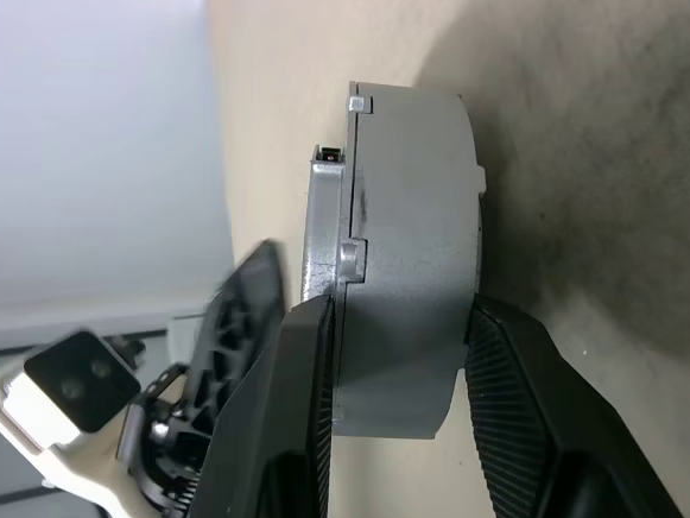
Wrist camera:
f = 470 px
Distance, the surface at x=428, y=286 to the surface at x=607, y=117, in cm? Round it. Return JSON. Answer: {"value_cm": 5}
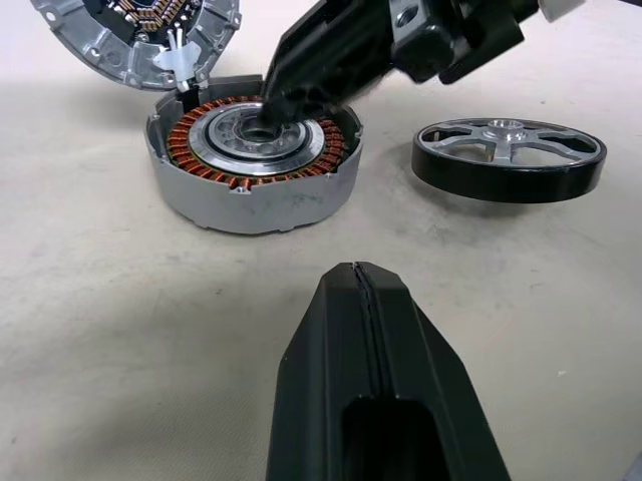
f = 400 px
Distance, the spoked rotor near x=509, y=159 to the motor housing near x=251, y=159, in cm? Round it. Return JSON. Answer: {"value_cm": 11}
